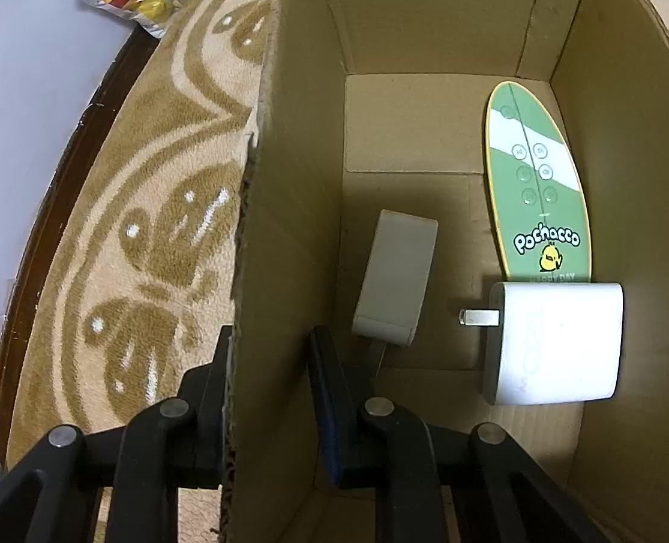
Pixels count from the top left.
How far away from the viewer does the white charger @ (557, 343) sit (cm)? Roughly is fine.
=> 13cm
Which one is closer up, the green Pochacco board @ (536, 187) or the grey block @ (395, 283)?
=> the grey block
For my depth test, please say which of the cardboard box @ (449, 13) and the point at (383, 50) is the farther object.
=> the point at (383, 50)
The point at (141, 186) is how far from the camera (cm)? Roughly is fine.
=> 25cm
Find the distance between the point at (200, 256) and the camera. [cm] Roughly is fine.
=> 22cm
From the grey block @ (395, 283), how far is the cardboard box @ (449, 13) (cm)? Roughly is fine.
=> 14cm
